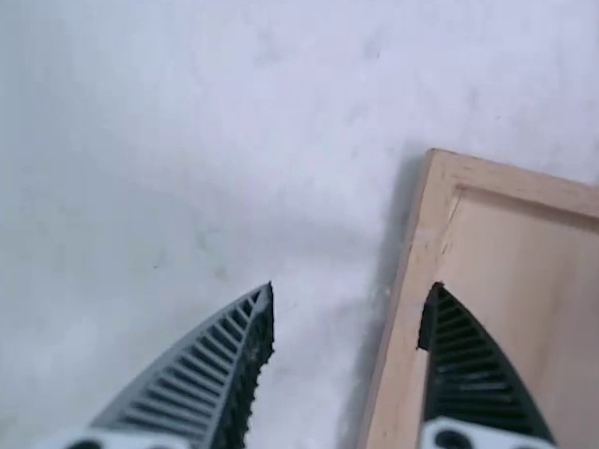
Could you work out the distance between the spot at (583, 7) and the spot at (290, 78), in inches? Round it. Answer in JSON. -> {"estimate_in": 4}
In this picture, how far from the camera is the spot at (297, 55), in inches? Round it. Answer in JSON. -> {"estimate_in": 6}
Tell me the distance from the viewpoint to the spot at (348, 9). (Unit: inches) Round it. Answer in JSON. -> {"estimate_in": 6}
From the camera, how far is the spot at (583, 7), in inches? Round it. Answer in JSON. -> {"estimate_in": 6}
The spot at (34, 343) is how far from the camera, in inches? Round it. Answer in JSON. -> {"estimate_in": 6}
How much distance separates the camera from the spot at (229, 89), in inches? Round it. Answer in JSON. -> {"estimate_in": 6}
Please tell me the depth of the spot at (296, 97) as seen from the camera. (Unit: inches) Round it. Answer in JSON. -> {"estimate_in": 6}
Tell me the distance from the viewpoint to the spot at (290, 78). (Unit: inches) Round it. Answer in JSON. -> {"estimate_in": 6}
